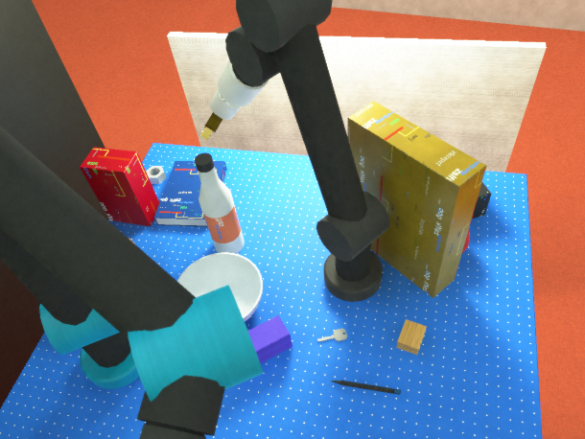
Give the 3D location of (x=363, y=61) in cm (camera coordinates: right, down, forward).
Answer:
(16.9, -37.3, 122.7)

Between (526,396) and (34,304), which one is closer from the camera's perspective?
(526,396)

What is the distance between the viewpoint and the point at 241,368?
1.406 feet

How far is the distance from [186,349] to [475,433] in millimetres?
530

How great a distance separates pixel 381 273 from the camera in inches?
35.62

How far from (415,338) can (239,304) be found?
0.317 m

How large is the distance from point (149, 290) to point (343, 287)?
0.510 m

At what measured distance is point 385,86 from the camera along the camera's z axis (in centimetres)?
126.5

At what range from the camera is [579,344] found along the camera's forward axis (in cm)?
171.5

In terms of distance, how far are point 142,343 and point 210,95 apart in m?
1.091

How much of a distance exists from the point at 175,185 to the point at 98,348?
43.7 centimetres

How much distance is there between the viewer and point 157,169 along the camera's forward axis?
3.825 feet

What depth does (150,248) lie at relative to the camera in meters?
1.035

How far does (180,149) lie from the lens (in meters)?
1.230

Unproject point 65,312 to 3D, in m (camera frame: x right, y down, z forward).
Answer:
(-0.317, 0.130, 0.696)

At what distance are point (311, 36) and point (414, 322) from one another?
48.5cm

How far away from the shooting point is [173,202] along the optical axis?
42.53 inches

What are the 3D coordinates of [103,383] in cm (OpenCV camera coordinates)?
(-31.4, 27.2, 82.1)

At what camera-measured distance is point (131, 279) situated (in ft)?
1.410
